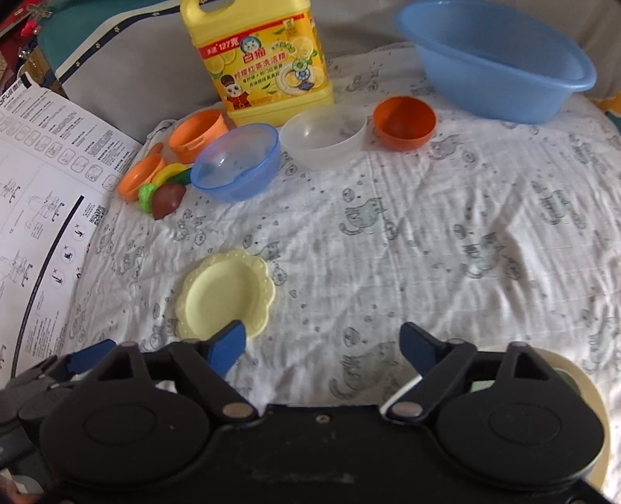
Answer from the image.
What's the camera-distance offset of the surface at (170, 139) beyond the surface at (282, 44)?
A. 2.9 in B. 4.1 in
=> B.
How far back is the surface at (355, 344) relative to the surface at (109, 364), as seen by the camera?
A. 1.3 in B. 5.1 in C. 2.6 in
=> B.
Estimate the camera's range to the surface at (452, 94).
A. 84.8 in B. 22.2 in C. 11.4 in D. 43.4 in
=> C.
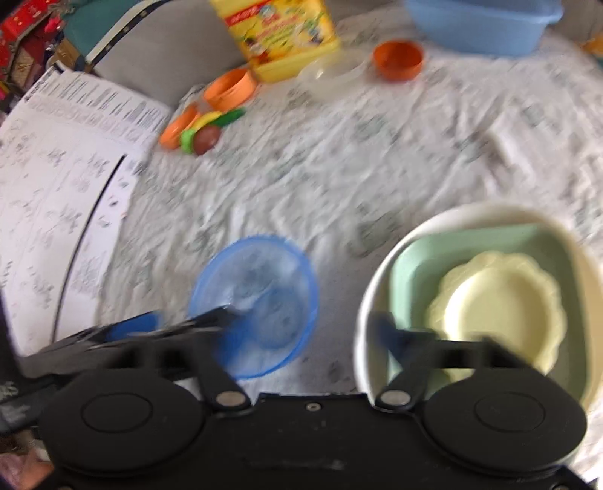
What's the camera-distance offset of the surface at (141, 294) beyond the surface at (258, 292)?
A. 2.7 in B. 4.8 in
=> A.
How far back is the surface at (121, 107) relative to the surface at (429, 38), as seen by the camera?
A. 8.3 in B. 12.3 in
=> A.
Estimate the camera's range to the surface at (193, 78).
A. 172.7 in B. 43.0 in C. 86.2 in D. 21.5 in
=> D.
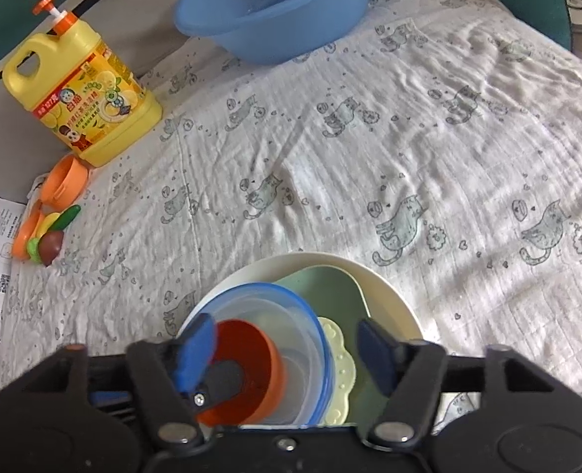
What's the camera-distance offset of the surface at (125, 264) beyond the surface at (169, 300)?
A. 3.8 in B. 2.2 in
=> B.
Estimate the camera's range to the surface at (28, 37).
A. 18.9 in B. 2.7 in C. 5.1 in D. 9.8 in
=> A.
